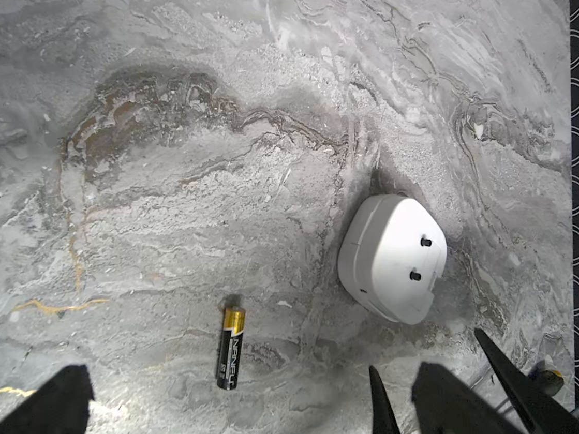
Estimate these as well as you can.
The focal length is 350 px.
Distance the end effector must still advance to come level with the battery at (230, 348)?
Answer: The forward distance from the fingertips along the approach axis to the battery at (230, 348) is 102 millimeters.
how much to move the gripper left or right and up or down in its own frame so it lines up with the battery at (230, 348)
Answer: In the end effector's frame, pointing the fingers straight at the battery at (230, 348) calls for a shift of 17 millimeters left and 106 millimeters down.
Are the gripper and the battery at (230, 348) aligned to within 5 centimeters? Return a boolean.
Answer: False
